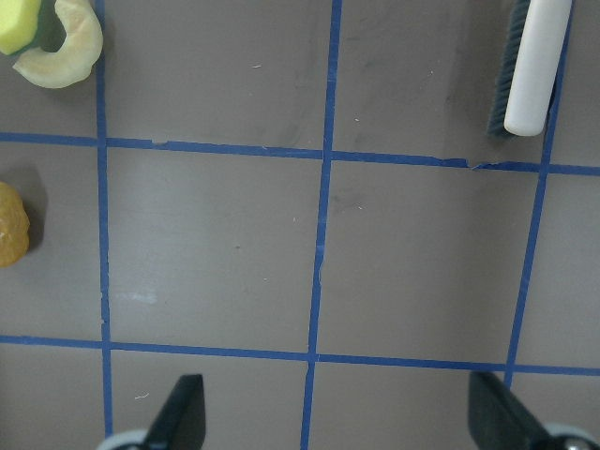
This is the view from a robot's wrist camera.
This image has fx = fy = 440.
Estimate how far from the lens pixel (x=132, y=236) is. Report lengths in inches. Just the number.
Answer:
19
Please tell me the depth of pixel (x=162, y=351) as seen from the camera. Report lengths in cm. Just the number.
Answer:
52
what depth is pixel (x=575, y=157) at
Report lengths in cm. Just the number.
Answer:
47
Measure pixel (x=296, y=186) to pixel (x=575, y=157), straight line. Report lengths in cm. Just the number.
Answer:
30
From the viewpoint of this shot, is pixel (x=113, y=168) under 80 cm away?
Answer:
yes
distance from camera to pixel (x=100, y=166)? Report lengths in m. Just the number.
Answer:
0.48
